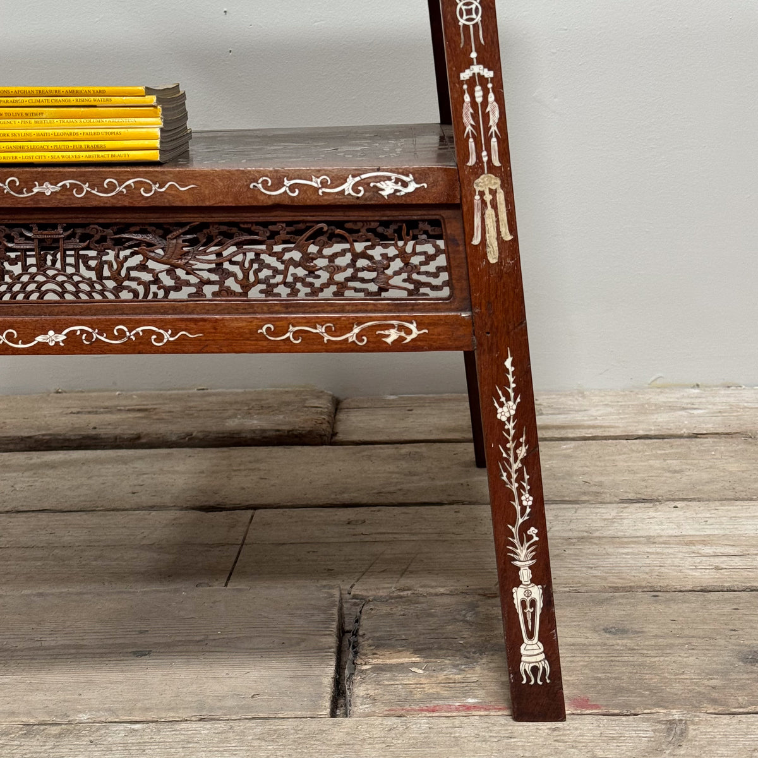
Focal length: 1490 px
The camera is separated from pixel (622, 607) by 130.1 cm.
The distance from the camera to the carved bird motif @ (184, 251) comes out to 112.2 cm.
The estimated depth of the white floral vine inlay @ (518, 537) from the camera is 112.7 cm.
